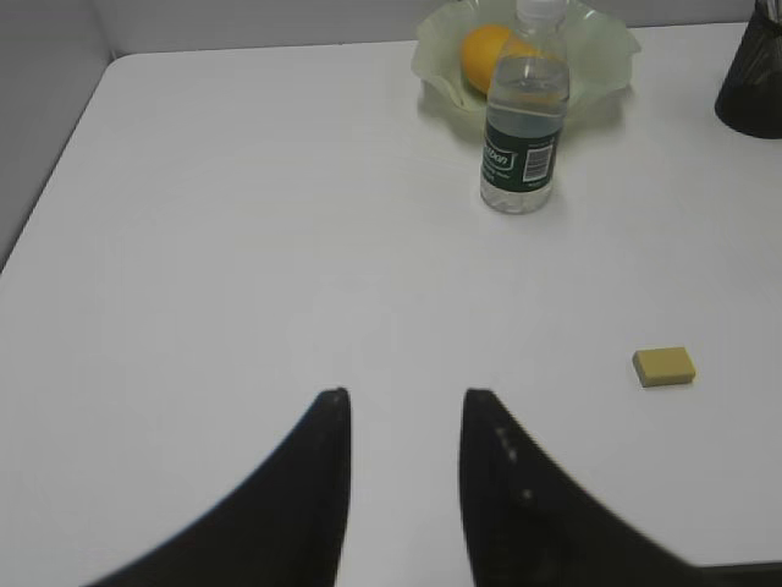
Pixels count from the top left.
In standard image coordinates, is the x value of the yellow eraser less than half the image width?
no
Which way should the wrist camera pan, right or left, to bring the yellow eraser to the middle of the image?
right
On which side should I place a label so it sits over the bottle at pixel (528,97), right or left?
right
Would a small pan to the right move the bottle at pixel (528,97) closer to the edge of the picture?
no
